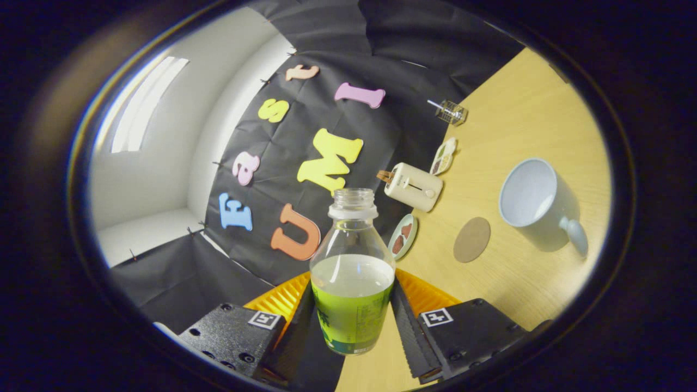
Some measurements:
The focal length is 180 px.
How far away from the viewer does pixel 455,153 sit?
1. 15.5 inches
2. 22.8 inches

2

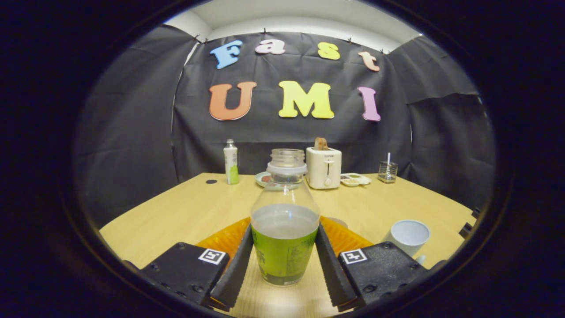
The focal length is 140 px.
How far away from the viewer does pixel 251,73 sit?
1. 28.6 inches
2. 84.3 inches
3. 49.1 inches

1

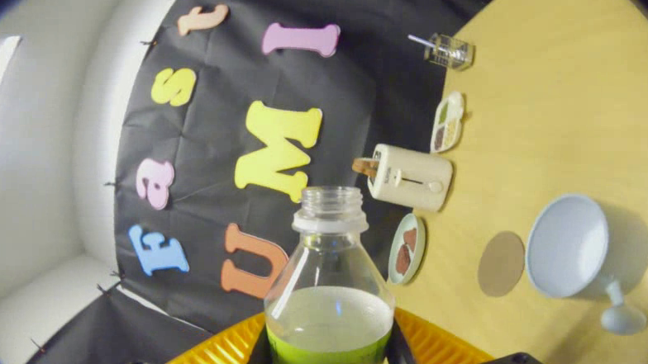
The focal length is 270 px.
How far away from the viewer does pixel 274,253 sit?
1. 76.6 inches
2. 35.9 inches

2

